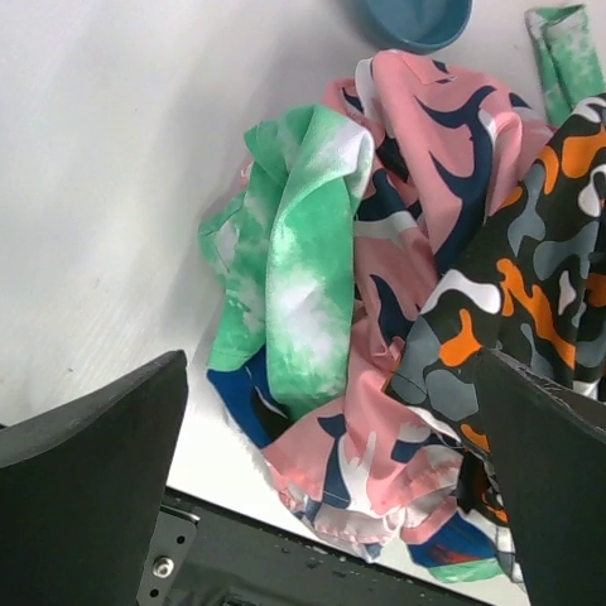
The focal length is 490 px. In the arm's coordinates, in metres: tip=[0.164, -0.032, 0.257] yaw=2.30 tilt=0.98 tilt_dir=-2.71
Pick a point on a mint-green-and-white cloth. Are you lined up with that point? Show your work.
Mint-green-and-white cloth: at (278, 246)
Where the gripper would land if lowered vertically: (203, 342)
Offset right in the picture ≈ 0.018 m
Offset up in the picture ≈ 0.053 m
Picture right, in the arm's axes = (cos(yaw), sin(yaw)) = (cos(2.30), sin(2.30)) = (-0.666, 0.746)
Picture up, in the arm's axes = (-sin(yaw), cos(yaw)) = (-0.746, -0.666)
Move = offset right × picture right + offset up × picture up = 0.018 × (-0.666, 0.746) + 0.053 × (-0.746, -0.666) = (-0.052, -0.022) m
Goal = tip + move = (0.164, -0.032) + (-0.052, -0.022) = (0.112, -0.054) m
Length of the move = √((-0.052)² + (-0.022)²) = 0.056 m
Lined up (within 0.02 m)? 0.056 ≥ 0.02, so no
